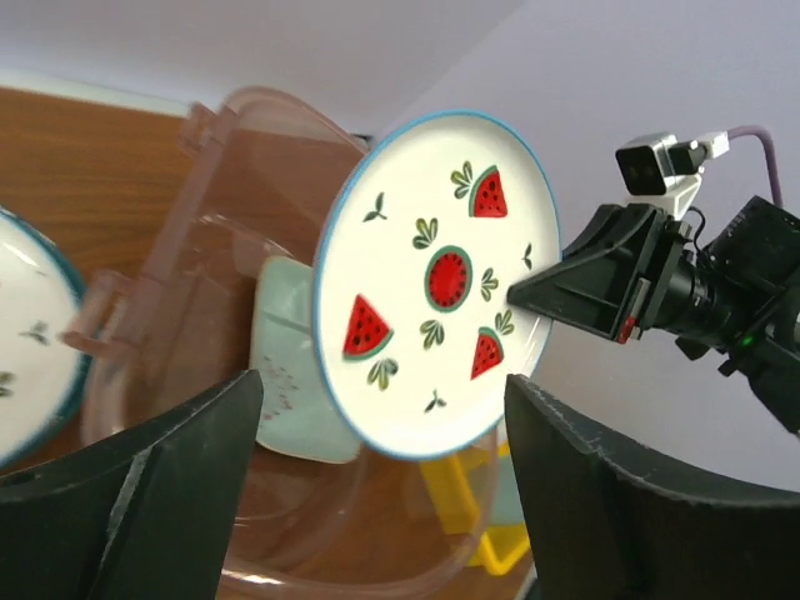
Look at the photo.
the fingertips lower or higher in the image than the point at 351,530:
higher
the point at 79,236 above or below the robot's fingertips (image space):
above
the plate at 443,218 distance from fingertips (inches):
6.0
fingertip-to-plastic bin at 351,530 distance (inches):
15.3
